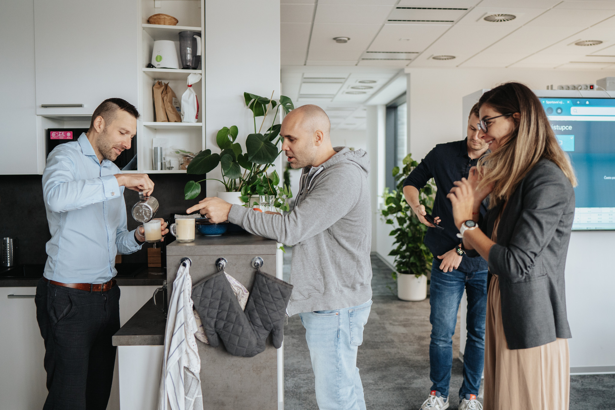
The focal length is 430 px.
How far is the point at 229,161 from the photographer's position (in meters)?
2.09

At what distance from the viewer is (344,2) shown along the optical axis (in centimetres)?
335

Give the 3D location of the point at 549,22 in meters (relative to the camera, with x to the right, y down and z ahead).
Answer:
(2.15, -1.61, 3.80)

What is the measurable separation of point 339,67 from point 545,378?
15.2ft

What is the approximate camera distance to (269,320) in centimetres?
137

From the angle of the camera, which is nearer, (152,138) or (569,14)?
(152,138)

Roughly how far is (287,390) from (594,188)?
95.4 inches

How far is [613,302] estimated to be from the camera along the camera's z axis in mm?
2965

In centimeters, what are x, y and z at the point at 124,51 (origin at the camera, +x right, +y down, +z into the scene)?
(-106, -89, 248)

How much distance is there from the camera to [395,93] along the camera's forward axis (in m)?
6.71

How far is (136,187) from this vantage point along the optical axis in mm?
1670

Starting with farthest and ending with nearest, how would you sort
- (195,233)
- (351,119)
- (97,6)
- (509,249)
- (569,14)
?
1. (351,119)
2. (569,14)
3. (97,6)
4. (195,233)
5. (509,249)

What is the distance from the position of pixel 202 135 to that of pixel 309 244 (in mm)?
1376

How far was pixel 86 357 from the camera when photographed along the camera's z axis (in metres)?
1.79

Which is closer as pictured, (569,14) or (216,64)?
(216,64)

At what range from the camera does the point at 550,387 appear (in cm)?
135

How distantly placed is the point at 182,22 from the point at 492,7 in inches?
95.2

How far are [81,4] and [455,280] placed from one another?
260 cm

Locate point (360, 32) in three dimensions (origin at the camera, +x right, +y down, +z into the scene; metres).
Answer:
(0.50, -1.63, 4.06)

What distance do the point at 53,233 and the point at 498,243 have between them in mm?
1738

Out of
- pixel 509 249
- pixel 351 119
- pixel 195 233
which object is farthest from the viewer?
pixel 351 119

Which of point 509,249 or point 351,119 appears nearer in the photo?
point 509,249

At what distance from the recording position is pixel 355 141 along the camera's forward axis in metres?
15.0
